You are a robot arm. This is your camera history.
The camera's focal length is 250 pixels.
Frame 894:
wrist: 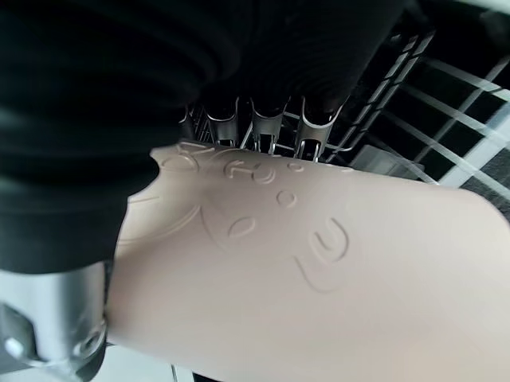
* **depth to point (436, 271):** 85 millimetres.
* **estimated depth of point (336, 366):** 75 millimetres.
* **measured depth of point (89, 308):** 68 millimetres.
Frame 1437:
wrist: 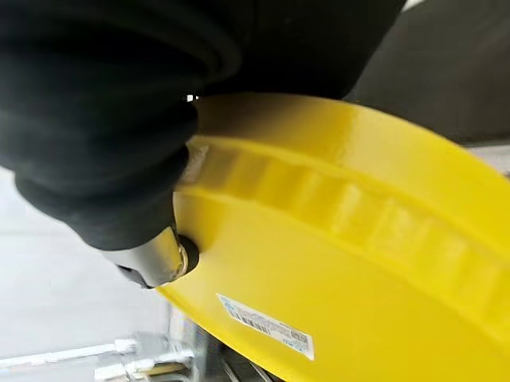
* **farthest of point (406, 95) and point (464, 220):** Point (406, 95).
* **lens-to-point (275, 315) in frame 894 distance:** 79 millimetres.
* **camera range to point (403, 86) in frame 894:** 273 millimetres.
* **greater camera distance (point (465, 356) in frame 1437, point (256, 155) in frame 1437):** Point (465, 356) in frame 1437.
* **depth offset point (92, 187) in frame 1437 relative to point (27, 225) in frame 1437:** -227 millimetres.
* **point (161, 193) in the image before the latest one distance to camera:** 98 millimetres.
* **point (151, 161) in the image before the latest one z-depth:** 63 millimetres.
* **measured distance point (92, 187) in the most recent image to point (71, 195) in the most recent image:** 6 millimetres.
